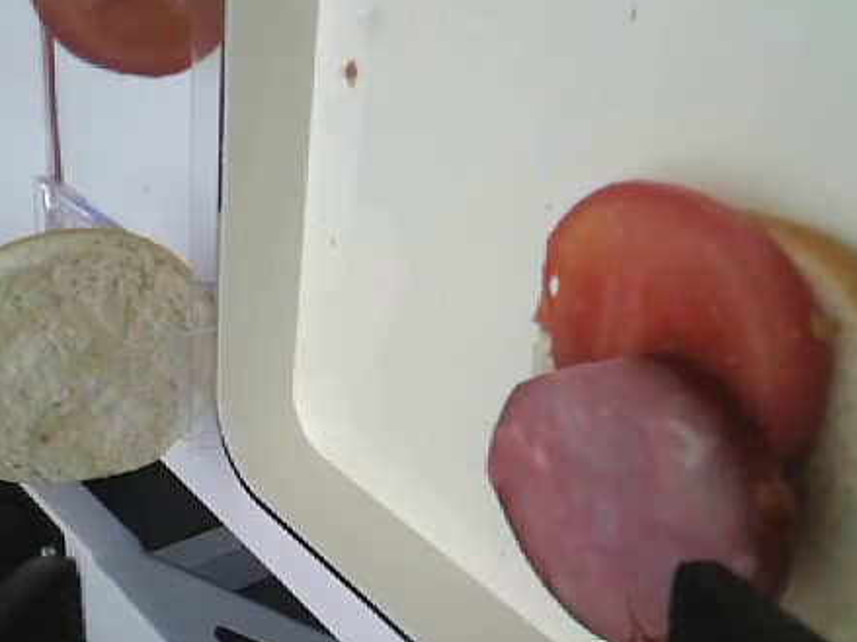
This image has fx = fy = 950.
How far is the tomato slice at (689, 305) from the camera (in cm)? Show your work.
True size ~ 5.6 cm
Edge pixels: (548, 246), (831, 364)
Apparent size = sqrt((831 - 548)**2 + (364 - 246)**2) = 307 px
Distance from the camera = focal length * true size / apparent size = 950 * 5.6 / 307 = 17.3 cm
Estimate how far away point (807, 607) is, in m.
0.17
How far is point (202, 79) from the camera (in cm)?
26.1
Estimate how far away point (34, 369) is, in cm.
30.4
